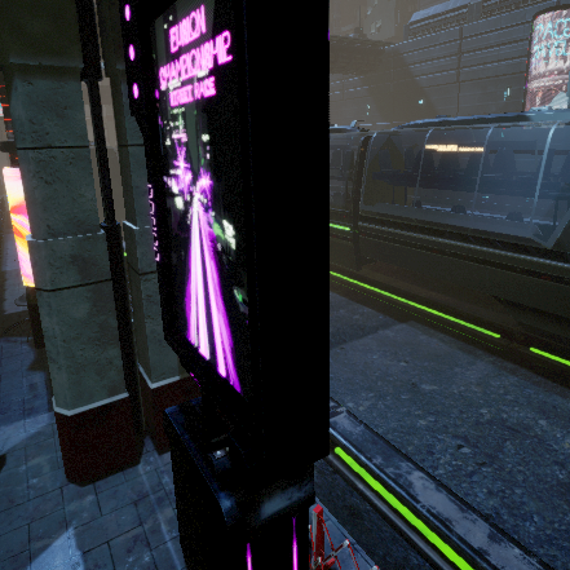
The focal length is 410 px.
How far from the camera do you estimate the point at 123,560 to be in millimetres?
5202

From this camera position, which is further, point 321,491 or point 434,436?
point 434,436

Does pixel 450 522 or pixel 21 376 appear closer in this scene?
pixel 450 522

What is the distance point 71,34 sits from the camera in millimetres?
4468

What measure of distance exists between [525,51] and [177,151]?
29.2m

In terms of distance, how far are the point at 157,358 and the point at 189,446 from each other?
2867 millimetres

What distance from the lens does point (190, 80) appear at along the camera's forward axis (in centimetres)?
264

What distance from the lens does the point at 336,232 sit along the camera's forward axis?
15.5m

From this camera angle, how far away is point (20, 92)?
4.41 m

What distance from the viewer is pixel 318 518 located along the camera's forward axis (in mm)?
4749

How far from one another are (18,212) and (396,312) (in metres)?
12.6

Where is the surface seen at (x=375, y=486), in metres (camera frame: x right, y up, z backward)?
(1.47, -3.27, -7.33)

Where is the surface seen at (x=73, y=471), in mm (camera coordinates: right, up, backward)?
(-3038, -2612, -6104)

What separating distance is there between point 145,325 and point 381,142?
11525 mm

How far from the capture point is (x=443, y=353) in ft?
38.9

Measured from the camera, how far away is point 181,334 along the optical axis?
386cm

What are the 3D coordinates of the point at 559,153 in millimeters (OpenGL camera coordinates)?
(16054, 7870, -24292)

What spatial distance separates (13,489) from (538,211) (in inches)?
528

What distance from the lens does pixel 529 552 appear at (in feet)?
18.7

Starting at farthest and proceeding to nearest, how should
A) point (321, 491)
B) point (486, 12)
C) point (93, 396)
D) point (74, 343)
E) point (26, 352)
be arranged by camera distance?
1. point (486, 12)
2. point (26, 352)
3. point (321, 491)
4. point (93, 396)
5. point (74, 343)

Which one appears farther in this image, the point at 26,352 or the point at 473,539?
the point at 26,352

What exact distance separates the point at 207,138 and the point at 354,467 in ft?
22.3

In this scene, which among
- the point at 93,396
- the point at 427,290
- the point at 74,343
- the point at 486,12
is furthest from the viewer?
the point at 486,12
